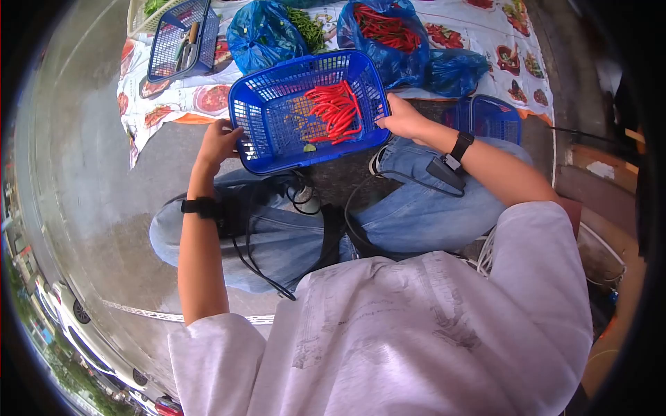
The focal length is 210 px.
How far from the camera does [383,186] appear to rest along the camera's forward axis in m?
0.75

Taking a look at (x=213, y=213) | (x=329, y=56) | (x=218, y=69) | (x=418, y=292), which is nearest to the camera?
(x=418, y=292)

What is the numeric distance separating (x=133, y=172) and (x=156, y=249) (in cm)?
73.3

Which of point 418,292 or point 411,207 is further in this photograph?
point 411,207

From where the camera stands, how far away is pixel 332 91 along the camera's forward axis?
526mm

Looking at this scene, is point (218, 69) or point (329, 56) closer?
point (329, 56)

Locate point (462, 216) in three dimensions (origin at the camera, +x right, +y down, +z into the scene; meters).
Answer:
(0.248, 0.014, 0.332)

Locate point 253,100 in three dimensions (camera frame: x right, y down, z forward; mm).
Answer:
(-190, -282, 481)

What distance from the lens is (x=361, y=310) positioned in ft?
0.78

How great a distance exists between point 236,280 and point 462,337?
389mm

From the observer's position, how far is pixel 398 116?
34.9cm

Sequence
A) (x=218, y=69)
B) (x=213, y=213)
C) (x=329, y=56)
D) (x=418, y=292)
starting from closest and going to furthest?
(x=418, y=292), (x=213, y=213), (x=329, y=56), (x=218, y=69)

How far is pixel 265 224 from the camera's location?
1.304 feet

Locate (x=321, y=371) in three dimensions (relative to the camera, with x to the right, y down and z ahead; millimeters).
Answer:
(-6, 180, 185)

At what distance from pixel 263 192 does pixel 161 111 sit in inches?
24.20

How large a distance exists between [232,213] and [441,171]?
0.37 metres

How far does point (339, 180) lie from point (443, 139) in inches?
18.83

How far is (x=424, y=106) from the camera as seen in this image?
0.67 m

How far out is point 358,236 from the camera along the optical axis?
1.375 ft

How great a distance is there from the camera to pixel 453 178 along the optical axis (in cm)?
29.4

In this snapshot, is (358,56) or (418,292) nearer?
(418,292)

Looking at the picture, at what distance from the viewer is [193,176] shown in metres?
0.30

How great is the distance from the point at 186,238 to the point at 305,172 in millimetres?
512
